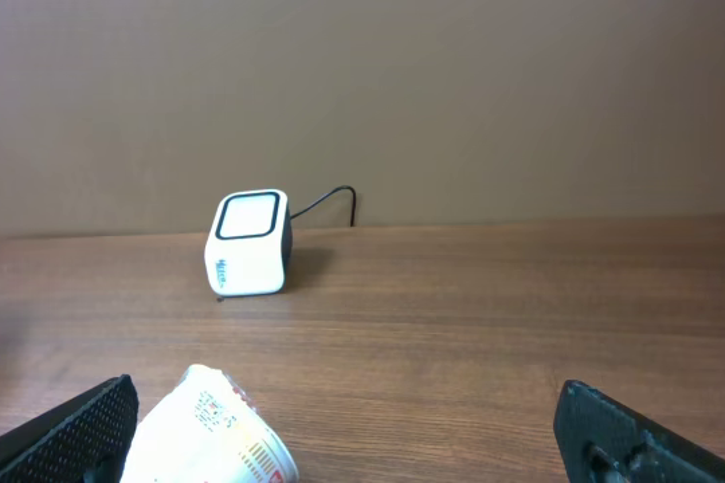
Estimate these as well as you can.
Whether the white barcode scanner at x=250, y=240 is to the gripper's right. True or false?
False.

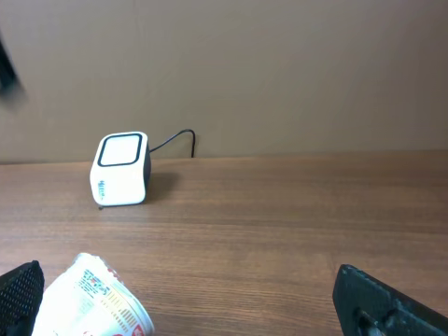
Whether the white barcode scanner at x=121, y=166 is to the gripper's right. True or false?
False.

